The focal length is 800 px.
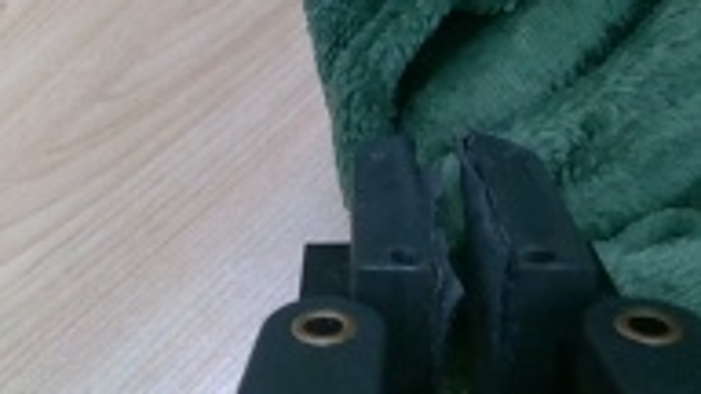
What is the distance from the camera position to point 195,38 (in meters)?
0.234

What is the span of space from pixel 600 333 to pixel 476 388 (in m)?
0.021

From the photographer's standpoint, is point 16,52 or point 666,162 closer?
point 666,162

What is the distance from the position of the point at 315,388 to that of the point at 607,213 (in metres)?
0.053

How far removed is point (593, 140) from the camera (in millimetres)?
99

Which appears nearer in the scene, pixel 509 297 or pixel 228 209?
pixel 509 297

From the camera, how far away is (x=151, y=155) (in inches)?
8.80

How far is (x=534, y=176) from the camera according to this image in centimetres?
8.9

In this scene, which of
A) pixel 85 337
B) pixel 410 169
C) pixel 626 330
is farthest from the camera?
pixel 85 337

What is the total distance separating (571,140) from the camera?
0.323 feet

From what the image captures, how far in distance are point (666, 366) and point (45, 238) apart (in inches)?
7.40

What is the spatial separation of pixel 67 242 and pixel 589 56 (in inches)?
6.30

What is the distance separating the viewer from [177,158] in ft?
0.730

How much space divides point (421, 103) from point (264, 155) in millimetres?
124

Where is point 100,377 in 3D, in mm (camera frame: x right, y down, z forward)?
(-64, 46, 205)

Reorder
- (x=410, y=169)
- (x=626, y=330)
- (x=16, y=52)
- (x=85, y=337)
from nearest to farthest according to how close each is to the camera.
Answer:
(x=626, y=330), (x=410, y=169), (x=85, y=337), (x=16, y=52)

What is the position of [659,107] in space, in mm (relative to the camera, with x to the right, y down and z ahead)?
(39, -11, 100)

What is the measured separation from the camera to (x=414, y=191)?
8.7 cm

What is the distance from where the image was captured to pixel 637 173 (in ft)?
0.332

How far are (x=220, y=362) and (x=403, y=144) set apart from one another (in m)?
0.126

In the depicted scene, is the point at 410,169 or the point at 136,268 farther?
the point at 136,268

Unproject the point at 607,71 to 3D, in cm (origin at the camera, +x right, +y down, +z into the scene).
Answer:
(3.3, -1.6, 10.2)

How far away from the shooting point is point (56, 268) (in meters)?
0.215
